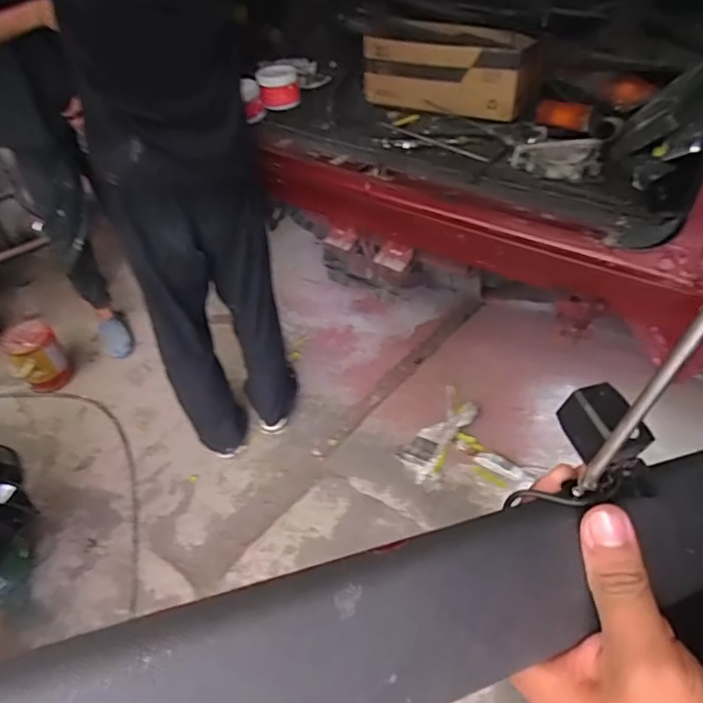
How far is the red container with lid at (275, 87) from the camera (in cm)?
132.3
